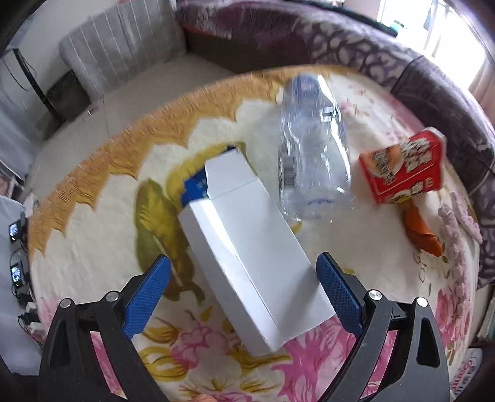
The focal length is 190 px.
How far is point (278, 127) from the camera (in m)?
0.19
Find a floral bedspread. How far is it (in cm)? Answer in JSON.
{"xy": [105, 222], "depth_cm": 15.3}
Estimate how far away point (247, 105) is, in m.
0.21
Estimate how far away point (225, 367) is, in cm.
10.4
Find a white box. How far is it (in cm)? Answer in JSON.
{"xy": [262, 278], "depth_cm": 10.6}
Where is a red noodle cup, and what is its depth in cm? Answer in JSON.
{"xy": [401, 170], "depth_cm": 11.8}
